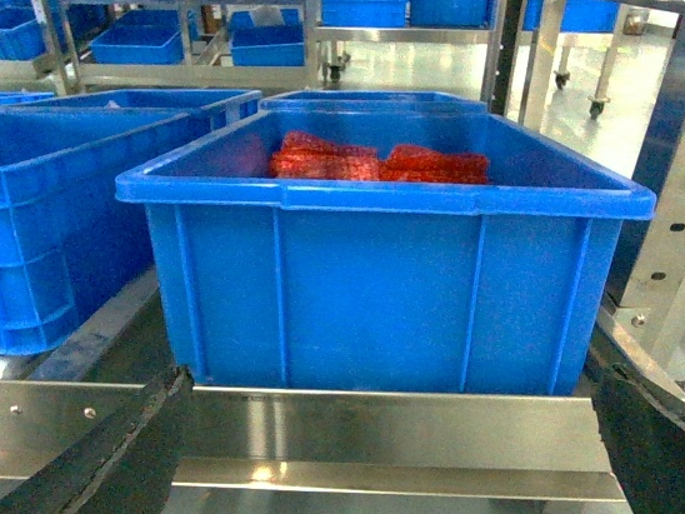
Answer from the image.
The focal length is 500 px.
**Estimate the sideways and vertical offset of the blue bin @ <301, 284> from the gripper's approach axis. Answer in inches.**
Go 1.7 inches left and 4.5 inches down.

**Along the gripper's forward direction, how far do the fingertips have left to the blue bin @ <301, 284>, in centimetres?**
21.7 centimetres or so.

